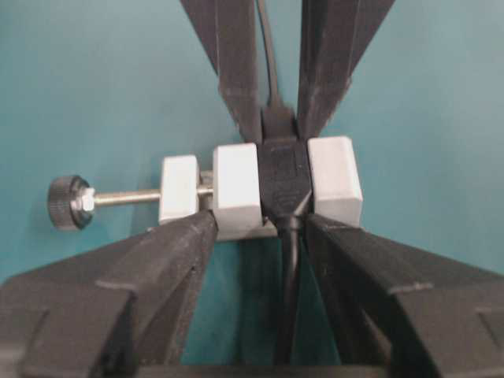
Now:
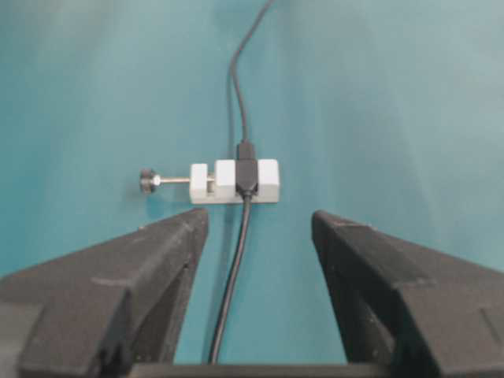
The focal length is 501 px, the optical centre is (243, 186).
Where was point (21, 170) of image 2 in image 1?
out of view
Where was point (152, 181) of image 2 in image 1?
[77, 204]
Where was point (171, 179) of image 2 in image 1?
[119, 197]
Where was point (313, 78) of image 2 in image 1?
out of view
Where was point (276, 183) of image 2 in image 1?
[352, 193]
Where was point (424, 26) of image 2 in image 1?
out of view
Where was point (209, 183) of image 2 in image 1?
[202, 198]
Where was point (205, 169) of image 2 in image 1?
[192, 170]
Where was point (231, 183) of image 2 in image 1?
[252, 202]
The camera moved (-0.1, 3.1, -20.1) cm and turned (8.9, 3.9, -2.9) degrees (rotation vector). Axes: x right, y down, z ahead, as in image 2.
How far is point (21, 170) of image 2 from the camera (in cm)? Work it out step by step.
Match in image 1: out of view, so can't triangulate
Estimated depth ≈ 38.9 cm
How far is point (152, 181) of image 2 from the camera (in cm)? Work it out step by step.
Match in image 1: (77, 204)
Lens distortion: small
With the camera's turn undone = (77, 204) rotated by (-8.9, -3.9, 2.9) degrees = (32, 275)
Parallax in x = 32 − 152 = -120 px
Pixels from centre = 32 − 243 = -211 px
Depth = (focal length × move right − pixels from centre × move ahead) / parallax = (501 × (-0.1) − (-211) × (-20.1)) / (-120) = (-50.1 − 4241.1) / (-120) = -4291.2 / (-120) = 35.8 cm
